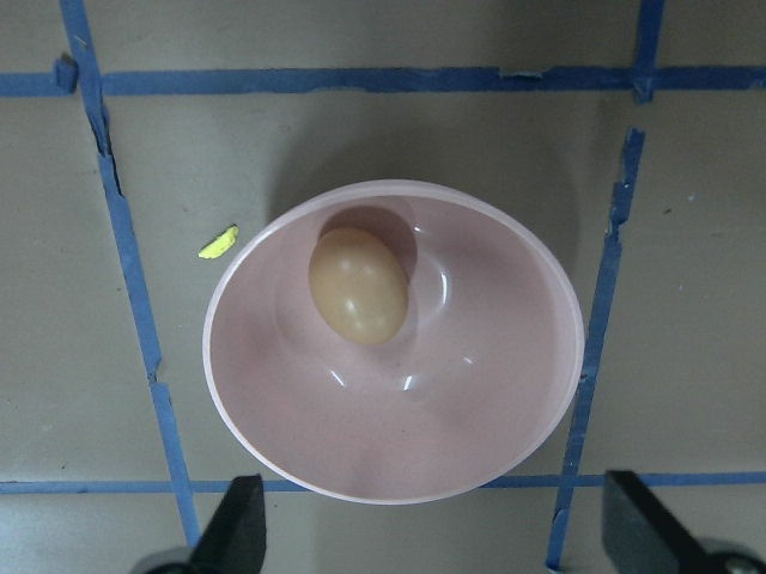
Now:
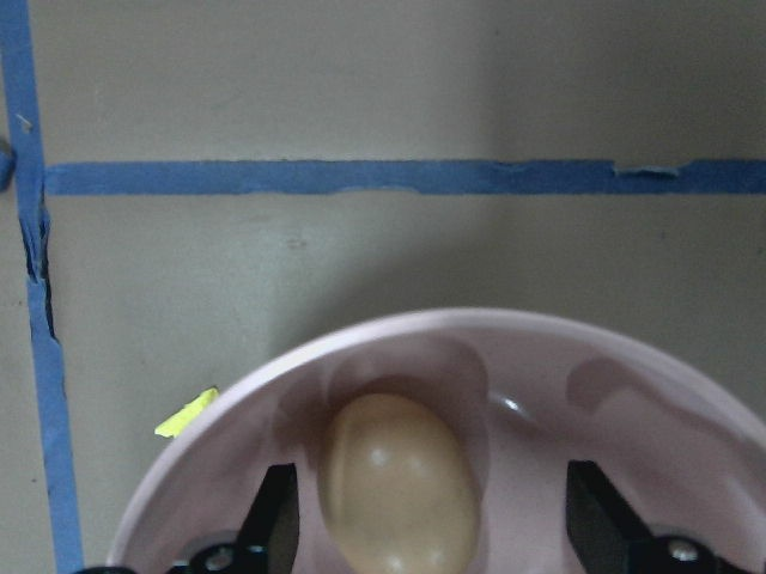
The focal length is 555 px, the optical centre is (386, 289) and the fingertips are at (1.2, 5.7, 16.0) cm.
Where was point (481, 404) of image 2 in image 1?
[408, 232]
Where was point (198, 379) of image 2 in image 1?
[223, 221]
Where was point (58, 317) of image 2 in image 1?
[122, 181]
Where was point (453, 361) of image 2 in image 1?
[390, 206]
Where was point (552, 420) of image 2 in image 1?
[452, 239]
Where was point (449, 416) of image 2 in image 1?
[388, 239]
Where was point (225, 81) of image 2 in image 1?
[224, 11]
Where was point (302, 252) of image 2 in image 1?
[288, 134]
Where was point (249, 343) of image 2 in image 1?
[256, 196]
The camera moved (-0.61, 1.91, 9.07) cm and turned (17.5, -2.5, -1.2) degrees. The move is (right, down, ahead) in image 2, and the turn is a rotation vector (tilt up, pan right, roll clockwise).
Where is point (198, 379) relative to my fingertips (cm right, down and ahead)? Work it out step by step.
In image 1: (223, 221)
Lens distortion: small
With the camera's turn undone = (223, 221) rotated by (-17.5, 2.5, 1.2) degrees = (248, 389)
Disparity in x = 248 - 198 = 50 px
Pixels from centre = 248 - 386 = -138 px
Depth = (focal length · move right - pixels from centre · move ahead) / disparity = (555 · (-0.61) - (-138) · 9.07) / 50 = (-338.55 - (-1251.66)) / 50 = 913.11 / 50 = 18.3 cm
Right of the camera = (x - centre x) · depth / focal length = (198 - 386) · 18.3 / 555 = -6.2 cm
Down from the camera = (y - centre y) · depth / focal length = (379 - 289) · 18.3 / 555 = 3.0 cm
Offset = (right, down, depth) - fingertips = (-6.2, 3.0, 18.3) - (1.2, 5.7, 16.0) = (-7.4, -2.7, 2.3) cm
Between the fingers? no
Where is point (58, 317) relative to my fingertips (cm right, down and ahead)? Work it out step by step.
In image 1: (122, 181)
Lens distortion: small
With the camera's turn undone = (122, 181) rotated by (-17.5, 2.5, 1.2) degrees = (155, 347)
Disparity in x = 155 - 58 = 97 px
Pixels from centre = 155 - 386 = -231 px
Depth = (focal length · move right - pixels from centre · move ahead) / disparity = (555 · (-0.61) - (-231) · 9.07) / 97 = (-338.55 - (-2095.17)) / 97 = 1756.62 / 97 = 18.1 cm
Right of the camera = (x - centre x) · depth / focal length = (58 - 386) · 18.1 / 555 = -10.7 cm
Down from the camera = (y - centre y) · depth / focal length = (317 - 289) · 18.1 / 555 = 0.9 cm
Offset = (right, down, depth) - fingertips = (-10.7, 0.9, 18.1) - (1.2, 5.7, 16.0) = (-11.9, -4.8, 2.1) cm
Between the fingers? no
